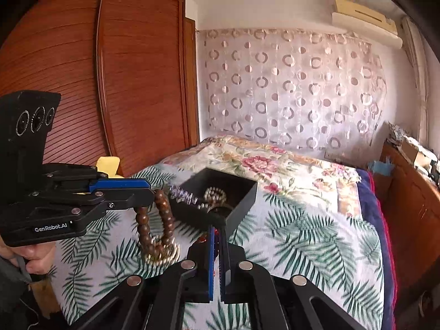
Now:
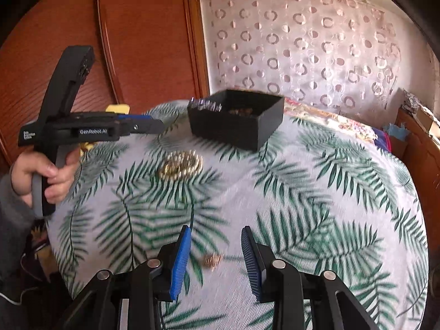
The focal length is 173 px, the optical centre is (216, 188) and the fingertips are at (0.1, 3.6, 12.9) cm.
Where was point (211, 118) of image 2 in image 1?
[187, 210]
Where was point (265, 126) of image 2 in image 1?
[234, 219]
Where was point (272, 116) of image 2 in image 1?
[244, 203]
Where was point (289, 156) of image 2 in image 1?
[253, 245]
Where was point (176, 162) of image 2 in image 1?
[158, 249]
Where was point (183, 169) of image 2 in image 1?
[163, 258]
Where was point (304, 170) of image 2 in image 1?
[264, 260]
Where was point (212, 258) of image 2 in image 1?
out of view
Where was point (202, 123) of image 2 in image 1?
[180, 211]
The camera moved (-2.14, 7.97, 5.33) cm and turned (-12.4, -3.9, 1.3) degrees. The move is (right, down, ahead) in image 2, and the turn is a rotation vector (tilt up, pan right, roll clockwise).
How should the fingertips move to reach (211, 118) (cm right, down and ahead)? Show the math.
Same point in image 1: (187, 210)
Lens distortion: too large to triangulate
Depth ≈ 24.3 cm
Right of the camera ≈ -0.7 cm
Down from the camera ≈ -10.5 cm
From the fingertips = (right, down, depth) − fingertips = (-0.7, -10.5, 24.3) − (0.1, 3.6, 12.9) = (-0.8, -14.1, 11.4) cm
Is that point where the fingertips would close? no
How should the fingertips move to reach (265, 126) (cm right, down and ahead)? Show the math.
Same point in image 1: (234, 219)
Lens distortion: too large to triangulate
Depth ≈ 22.9 cm
Right of the camera ≈ 7.0 cm
Down from the camera ≈ -8.8 cm
From the fingertips = (right, down, depth) − fingertips = (7.0, -8.8, 22.9) − (0.1, 3.6, 12.9) = (6.9, -12.4, 10.0) cm
Is that point where the fingertips would close? no
